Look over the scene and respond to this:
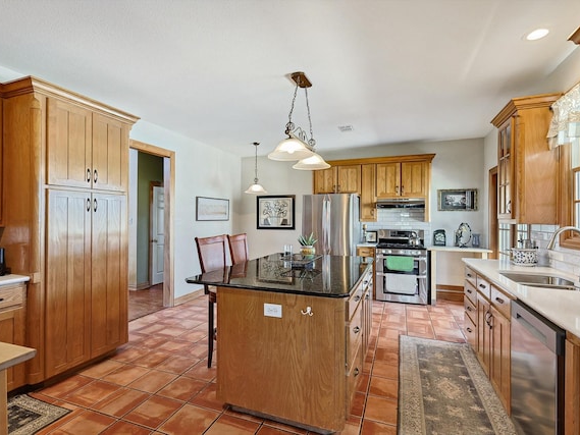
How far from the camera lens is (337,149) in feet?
18.9

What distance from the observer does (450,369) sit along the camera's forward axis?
8.94ft

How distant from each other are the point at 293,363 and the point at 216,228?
162 inches

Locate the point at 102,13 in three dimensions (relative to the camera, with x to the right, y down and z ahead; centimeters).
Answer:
(-115, -125, 189)

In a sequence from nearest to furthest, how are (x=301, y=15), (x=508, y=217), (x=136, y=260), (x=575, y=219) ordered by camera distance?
(x=301, y=15), (x=575, y=219), (x=508, y=217), (x=136, y=260)

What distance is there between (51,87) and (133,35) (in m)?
0.75

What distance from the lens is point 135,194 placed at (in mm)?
5469

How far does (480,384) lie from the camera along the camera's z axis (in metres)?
2.47

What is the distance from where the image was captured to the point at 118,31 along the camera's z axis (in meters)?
2.07

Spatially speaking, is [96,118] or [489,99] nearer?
[96,118]

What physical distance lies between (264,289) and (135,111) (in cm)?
299

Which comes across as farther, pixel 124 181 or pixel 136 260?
pixel 136 260

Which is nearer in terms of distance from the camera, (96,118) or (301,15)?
(301,15)

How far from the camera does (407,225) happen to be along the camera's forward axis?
5369mm

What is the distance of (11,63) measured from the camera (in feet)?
8.12

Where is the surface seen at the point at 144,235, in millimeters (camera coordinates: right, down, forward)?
(-2697, 337, 5710)

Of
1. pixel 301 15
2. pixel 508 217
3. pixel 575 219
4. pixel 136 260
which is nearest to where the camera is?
pixel 301 15

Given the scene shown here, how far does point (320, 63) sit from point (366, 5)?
0.72 m

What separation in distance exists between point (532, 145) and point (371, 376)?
2293 mm

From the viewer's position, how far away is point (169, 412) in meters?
2.06

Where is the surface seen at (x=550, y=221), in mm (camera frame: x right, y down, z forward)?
(2096, 32, 2603)

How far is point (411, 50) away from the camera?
2.37m

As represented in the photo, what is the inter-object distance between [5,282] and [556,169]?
4156 mm
